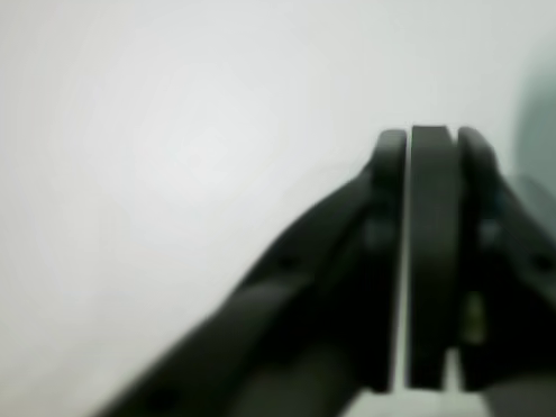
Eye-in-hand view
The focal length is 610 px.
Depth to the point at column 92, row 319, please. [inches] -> 8.1 in.
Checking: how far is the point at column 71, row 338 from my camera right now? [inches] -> 8.3 in.
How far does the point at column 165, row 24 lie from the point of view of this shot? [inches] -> 7.1 in.
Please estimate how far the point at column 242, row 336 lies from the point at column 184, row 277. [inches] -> 4.8 in.
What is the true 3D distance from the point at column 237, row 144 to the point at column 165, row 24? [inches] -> 1.5 in.
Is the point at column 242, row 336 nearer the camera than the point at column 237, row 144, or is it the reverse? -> The point at column 242, row 336.
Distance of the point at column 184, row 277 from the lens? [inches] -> 7.6 in.
